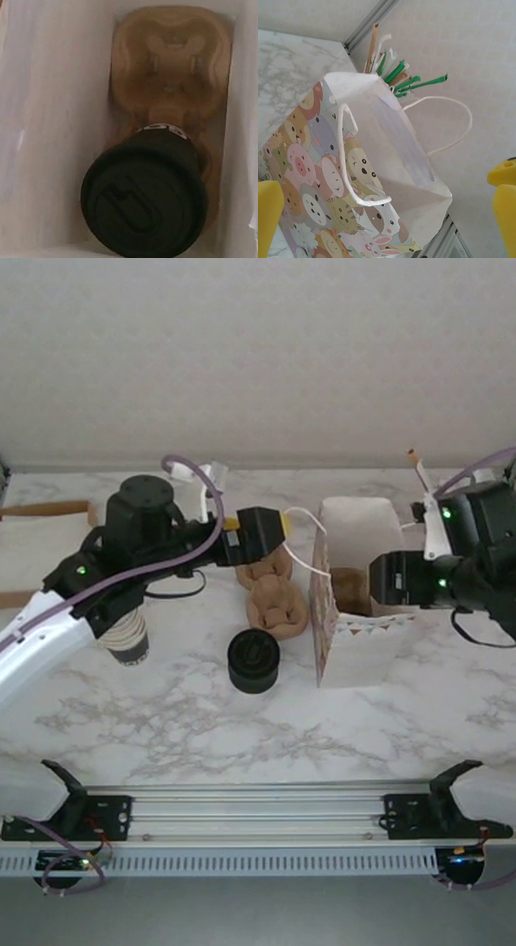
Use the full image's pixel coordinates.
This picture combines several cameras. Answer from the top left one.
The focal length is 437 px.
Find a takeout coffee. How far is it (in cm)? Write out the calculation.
Location: (145, 192)
Edges: (116, 145), (182, 251)
Apparent size = √((182 - 116)² + (251 - 145)²) = 125 px
True size ≈ 8.6 cm
Distance = focal length · true size / apparent size = 437 · 8.6 / 125 = 30.1 cm
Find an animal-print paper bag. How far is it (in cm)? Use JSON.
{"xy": [68, 4], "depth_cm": 28.0}
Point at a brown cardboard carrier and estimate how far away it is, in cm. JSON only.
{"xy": [169, 61], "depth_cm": 42.4}
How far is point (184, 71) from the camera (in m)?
0.425
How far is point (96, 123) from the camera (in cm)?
37.5
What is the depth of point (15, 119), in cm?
22.0
